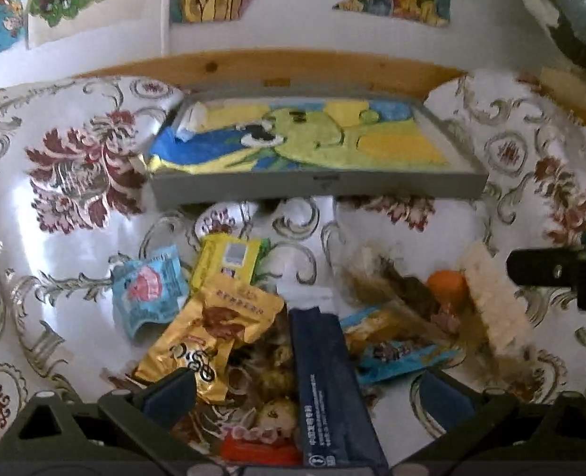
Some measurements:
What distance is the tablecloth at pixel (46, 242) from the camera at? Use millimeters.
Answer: 259mm
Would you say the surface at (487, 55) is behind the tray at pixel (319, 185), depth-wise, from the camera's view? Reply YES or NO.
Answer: YES
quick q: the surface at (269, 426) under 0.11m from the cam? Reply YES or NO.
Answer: NO
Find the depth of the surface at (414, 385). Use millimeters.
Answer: 194mm
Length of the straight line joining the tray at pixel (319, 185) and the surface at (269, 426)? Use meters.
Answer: 0.227m
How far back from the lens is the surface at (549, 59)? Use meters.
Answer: 0.586m
